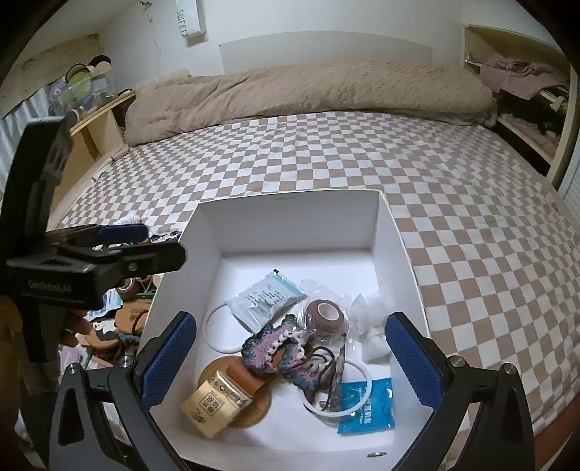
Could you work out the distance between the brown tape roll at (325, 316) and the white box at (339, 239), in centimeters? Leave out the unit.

13.2

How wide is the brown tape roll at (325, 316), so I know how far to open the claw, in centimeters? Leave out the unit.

4.5

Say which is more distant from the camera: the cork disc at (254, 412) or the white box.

white box

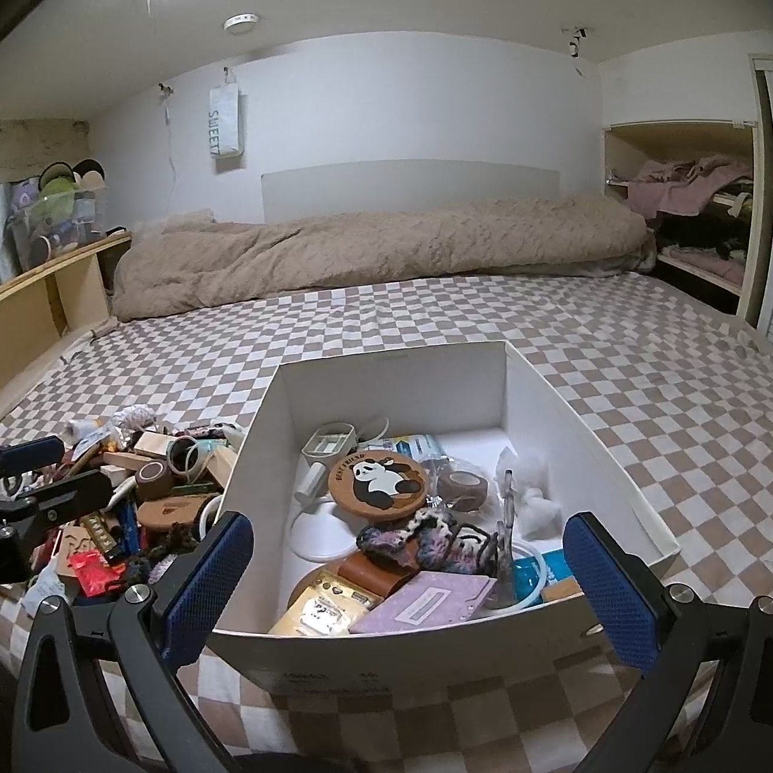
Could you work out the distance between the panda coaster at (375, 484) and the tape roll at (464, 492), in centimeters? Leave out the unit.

8.3

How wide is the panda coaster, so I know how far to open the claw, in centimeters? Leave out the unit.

9.1

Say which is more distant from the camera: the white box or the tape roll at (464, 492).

white box

